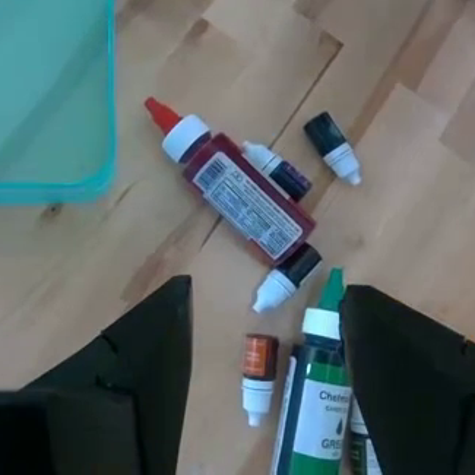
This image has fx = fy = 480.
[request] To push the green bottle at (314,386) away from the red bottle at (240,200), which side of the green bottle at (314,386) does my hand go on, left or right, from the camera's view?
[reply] Left.
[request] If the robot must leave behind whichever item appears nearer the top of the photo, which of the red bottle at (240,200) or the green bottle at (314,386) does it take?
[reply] The green bottle.
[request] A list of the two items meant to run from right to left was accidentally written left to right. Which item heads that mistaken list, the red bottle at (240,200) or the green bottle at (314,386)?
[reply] The red bottle.
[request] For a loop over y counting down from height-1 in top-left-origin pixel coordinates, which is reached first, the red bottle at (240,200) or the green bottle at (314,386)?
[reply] The green bottle.
